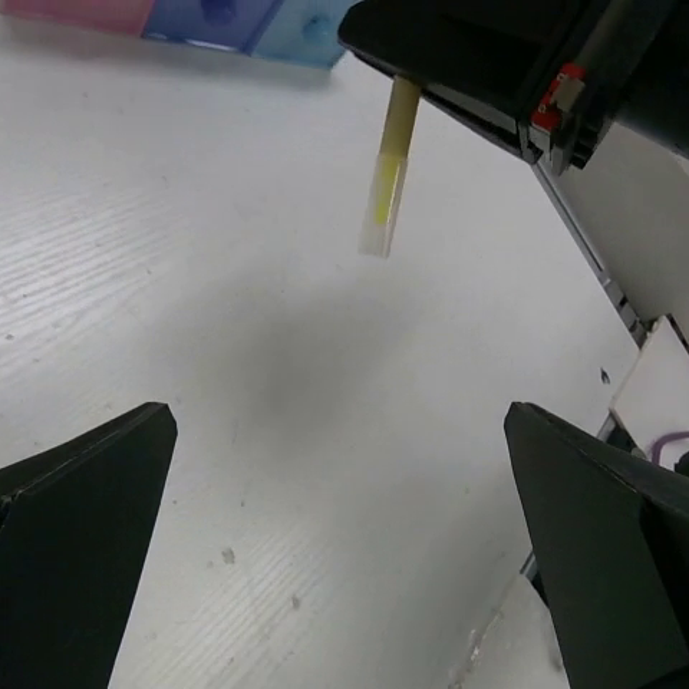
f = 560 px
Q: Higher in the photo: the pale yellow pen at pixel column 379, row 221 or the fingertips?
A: the pale yellow pen at pixel column 379, row 221
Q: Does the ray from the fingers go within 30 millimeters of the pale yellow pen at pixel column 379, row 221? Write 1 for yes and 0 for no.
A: 1
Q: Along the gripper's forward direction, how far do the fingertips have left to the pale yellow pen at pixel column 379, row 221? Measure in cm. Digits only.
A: 9.2
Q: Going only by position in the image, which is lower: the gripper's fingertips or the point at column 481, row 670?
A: the point at column 481, row 670
